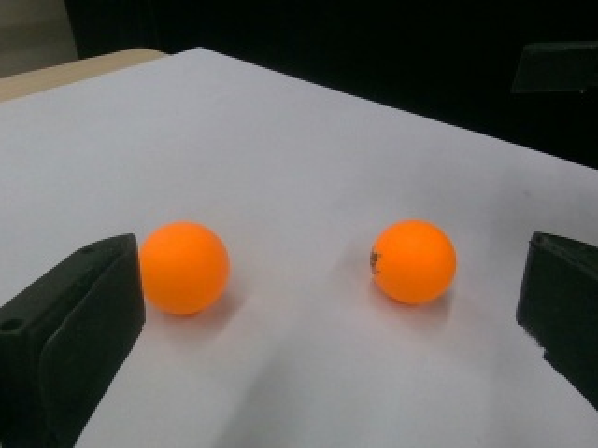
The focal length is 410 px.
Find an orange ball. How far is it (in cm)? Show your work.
Position in the image: (184, 262)
Edges: (185, 223), (185, 314)
Size in pixels = 314 − 223 = 91 px
Actual size ≈ 3.8 cm
Depth = focal length × actual size ÷ size in pixels = 410 × 3.8 ÷ 91 = 17.1 cm
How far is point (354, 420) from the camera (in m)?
0.15
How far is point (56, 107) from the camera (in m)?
0.33
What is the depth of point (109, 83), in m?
0.38
